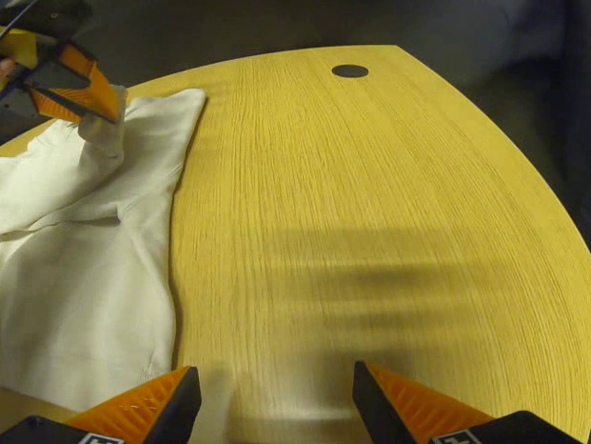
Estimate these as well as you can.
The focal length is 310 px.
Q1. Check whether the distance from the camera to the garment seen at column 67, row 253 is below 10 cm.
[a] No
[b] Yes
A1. [a] No

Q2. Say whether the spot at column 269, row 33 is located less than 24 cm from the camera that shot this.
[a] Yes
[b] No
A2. [b] No

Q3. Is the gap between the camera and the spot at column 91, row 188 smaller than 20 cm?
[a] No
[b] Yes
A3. [a] No

